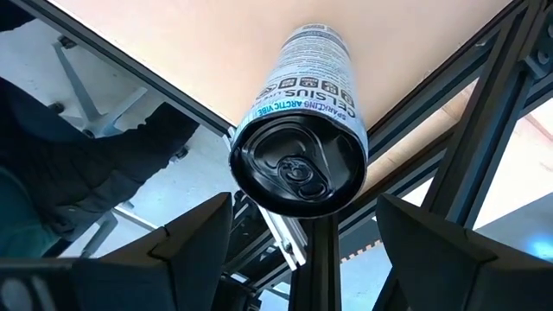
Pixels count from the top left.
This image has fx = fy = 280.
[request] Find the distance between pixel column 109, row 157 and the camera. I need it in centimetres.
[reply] About 68.2cm.
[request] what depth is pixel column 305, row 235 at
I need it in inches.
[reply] I'd estimate 8.6in.
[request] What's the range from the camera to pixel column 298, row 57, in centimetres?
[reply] 13.1cm.
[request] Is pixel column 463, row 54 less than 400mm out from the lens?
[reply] yes
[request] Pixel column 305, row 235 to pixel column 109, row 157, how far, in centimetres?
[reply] Around 63.9cm, point to point.
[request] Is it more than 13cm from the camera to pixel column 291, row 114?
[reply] no
